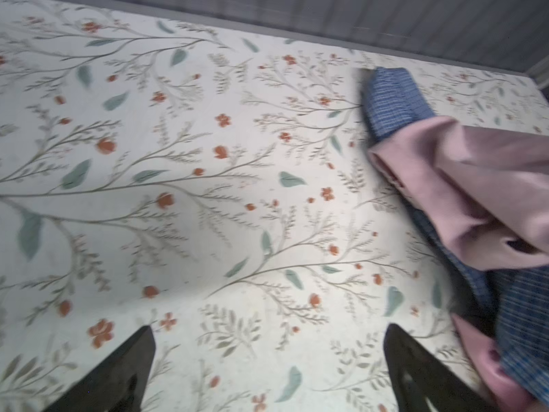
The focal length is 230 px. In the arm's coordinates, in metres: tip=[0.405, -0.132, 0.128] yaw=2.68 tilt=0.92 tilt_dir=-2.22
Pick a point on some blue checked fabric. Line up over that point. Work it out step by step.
Blue checked fabric: pixel (530, 348)
Where the gripper would land: (232, 329)
Gap right in the image ≈ 0.235 m
Gap up in the image ≈ -0.015 m
Image right, in the arm's axes = (cos(yaw), sin(yaw)) = (cos(2.68), sin(2.68)) = (-0.895, 0.445)
Image up, in the arm's axes = (-sin(yaw), cos(yaw)) = (-0.445, -0.895)
Move = gap right × image right + gap up × image up = 0.235 × (-0.895, 0.445) + (-0.015) × (-0.445, -0.895) = (-0.204, 0.118) m
Target = tip + move = (0.405, -0.132) + (-0.204, 0.118) = (0.201, -0.014) m
Length of the move = √((-0.204)² + 0.118²) = 0.236 m
Lined up before moving (within 0.02 m)? 0.236 ≥ 0.02, so no
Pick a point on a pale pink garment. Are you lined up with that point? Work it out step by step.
Pale pink garment: pixel (498, 186)
Where the gripper would land: (232, 329)
Gap right in the image ≈ 0.208 m
Gap up in the image ≈ 0.101 m
Image right, in the arm's axes = (cos(yaw), sin(yaw)) = (cos(2.68), sin(2.68)) = (-0.895, 0.445)
Image up, in the arm's axes = (-sin(yaw), cos(yaw)) = (-0.445, -0.895)
Move = gap right × image right + gap up × image up = 0.208 × (-0.895, 0.445) + 0.101 × (-0.445, -0.895) = (-0.231, 0.002) m
Target = tip + move = (0.405, -0.132) + (-0.231, 0.002) = (0.174, -0.130) m
Length of the move = √((-0.231)² + 0.002²) = 0.231 m
Lined up (within 0.02 m)? 0.231 ≥ 0.02, so no
